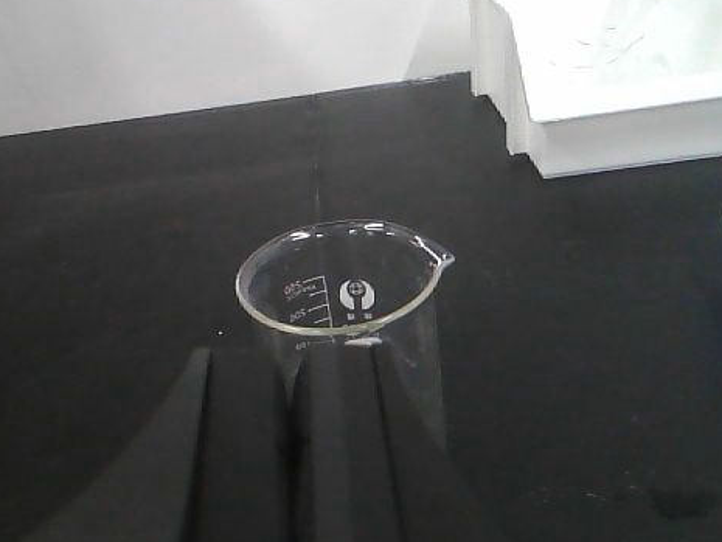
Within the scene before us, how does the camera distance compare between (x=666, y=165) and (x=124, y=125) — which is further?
(x=124, y=125)

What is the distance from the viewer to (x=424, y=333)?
283mm

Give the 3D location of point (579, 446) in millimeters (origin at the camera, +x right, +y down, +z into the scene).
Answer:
(90, 72, 337)

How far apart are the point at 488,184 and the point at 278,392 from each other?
1.540 ft

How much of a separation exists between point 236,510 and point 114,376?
34.8 cm

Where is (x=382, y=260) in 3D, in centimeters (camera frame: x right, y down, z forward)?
(0.9, -0.4, 31.3)

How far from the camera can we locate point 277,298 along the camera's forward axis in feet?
1.000

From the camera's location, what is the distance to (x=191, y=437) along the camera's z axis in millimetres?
88

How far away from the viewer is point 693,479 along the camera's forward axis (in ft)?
1.046

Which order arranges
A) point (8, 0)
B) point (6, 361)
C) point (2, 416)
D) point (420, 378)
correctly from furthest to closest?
point (8, 0)
point (6, 361)
point (2, 416)
point (420, 378)

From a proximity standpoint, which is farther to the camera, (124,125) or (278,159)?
(124,125)

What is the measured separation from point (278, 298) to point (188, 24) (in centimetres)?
51.1

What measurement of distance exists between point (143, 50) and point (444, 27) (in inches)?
11.85

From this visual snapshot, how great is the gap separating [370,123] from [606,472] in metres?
0.422

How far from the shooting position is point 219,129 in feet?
2.340

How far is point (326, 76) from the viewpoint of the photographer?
2.513ft

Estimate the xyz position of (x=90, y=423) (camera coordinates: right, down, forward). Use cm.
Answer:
(-13.4, 7.6, 37.7)

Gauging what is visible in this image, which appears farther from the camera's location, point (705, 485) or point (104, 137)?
point (104, 137)

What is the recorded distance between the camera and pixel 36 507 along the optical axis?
0.335 meters

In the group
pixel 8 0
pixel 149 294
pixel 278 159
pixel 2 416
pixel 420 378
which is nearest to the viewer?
pixel 420 378

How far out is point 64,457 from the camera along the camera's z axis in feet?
1.175

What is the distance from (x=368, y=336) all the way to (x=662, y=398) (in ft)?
0.521

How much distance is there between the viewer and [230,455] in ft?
0.290
